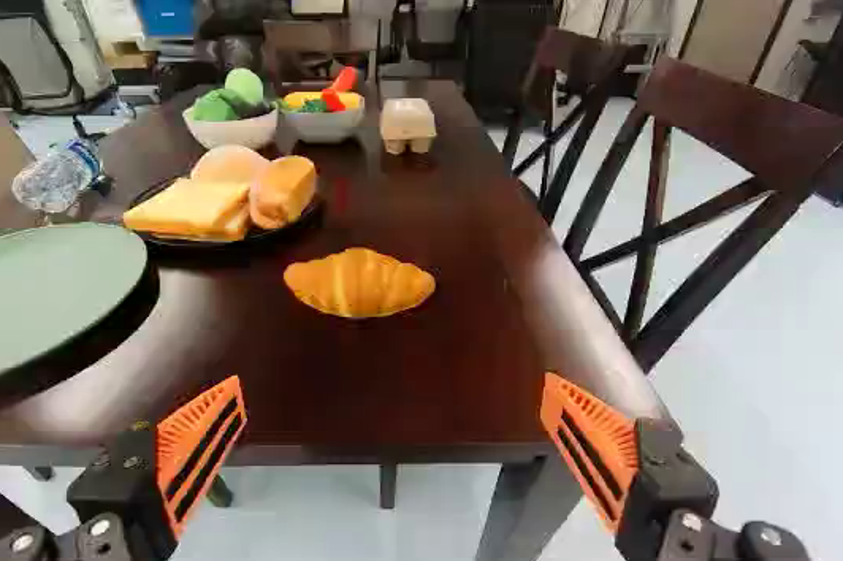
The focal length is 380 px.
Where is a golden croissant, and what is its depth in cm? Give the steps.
Location: (357, 282)
Opposite edges: (286, 282), (434, 282)
Size in pixels = 434 − 286 = 148 px
True size ≈ 14.1 cm
Depth = focal length × true size ÷ size in pixels = 380 × 14.1 ÷ 148 = 36.2 cm
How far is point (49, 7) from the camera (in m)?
3.319
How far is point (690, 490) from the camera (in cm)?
10.8
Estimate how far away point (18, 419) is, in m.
0.273
